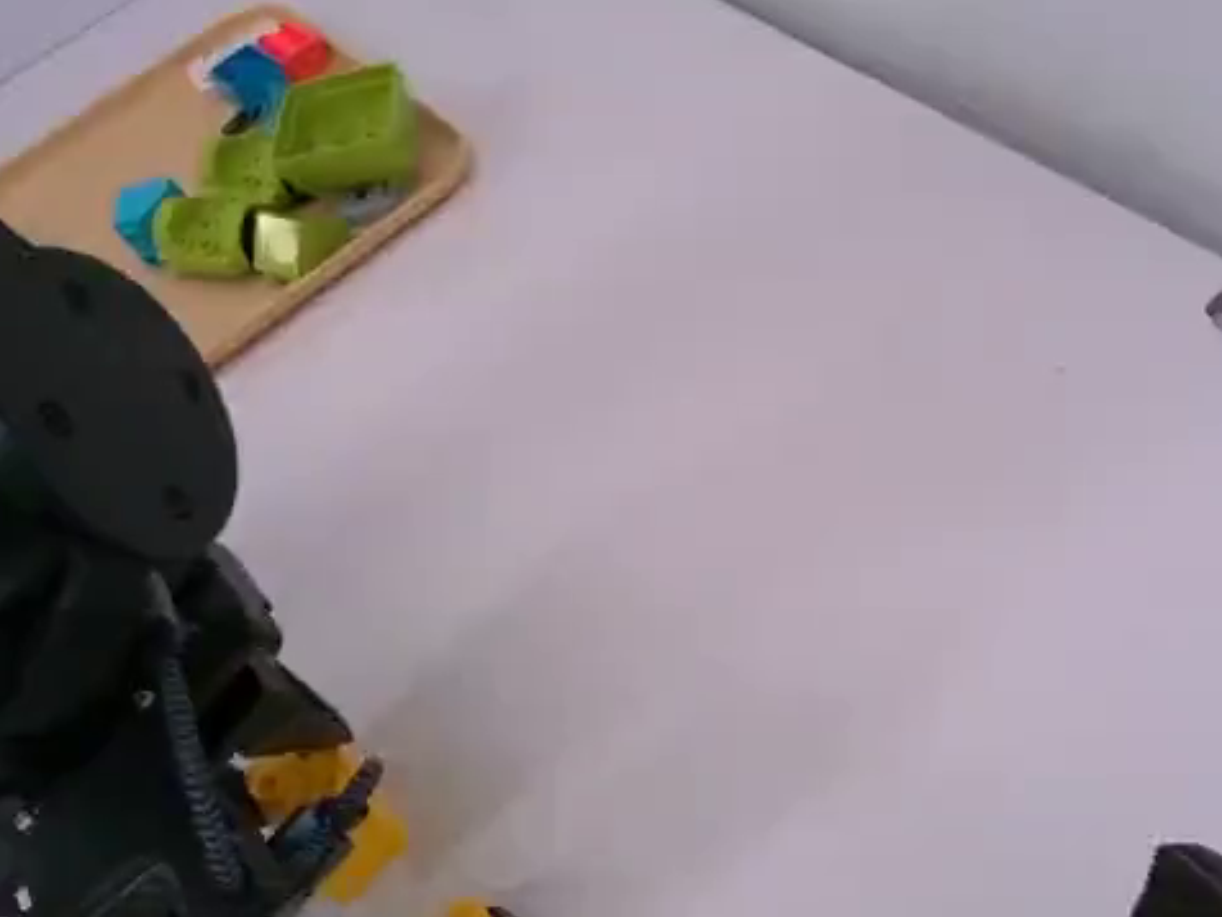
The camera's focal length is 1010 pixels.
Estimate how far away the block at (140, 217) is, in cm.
54.7
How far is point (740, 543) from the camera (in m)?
0.39
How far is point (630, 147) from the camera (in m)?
0.52
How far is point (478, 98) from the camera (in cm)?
57.1
